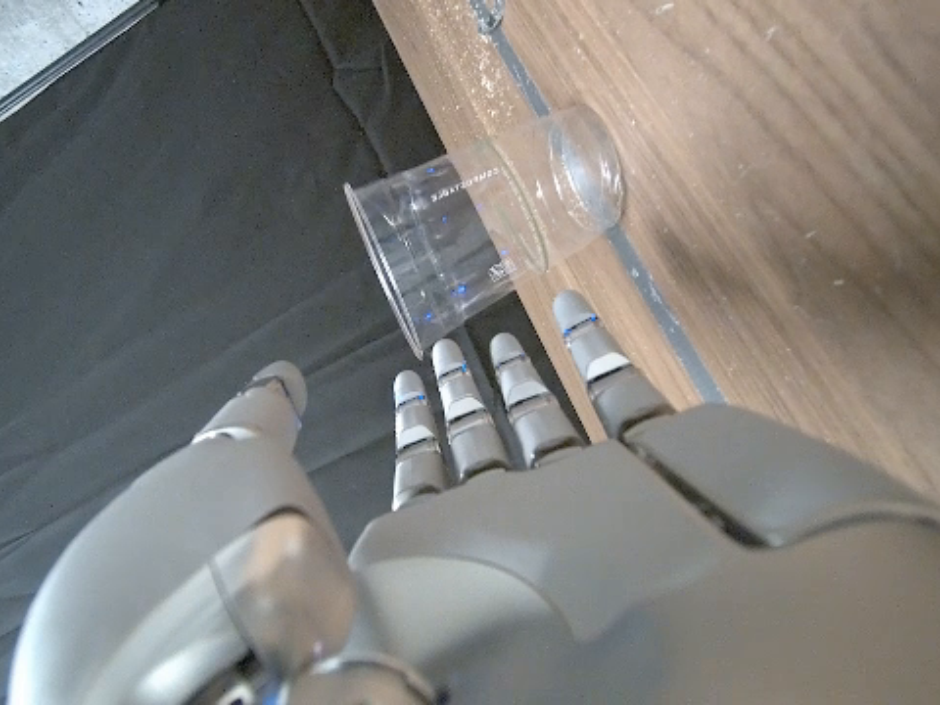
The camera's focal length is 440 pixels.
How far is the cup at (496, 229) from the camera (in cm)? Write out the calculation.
True span ≈ 12.6 cm
Opposite edges: (376, 273), (621, 184)
Apparent span = √((621 − 376)² + (273 − 184)²) = 261 px
Distance = focal length × true span / apparent span = 440 × 12.6 / 261 = 21.2 cm
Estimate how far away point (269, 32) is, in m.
0.74
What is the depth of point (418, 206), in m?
0.20
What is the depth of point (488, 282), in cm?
21.3
